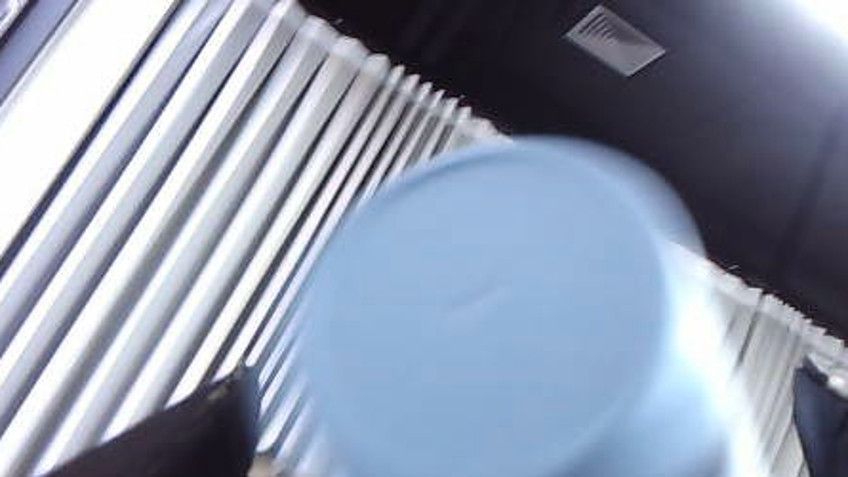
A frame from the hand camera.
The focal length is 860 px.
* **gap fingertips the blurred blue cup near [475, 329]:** 0.02 meters
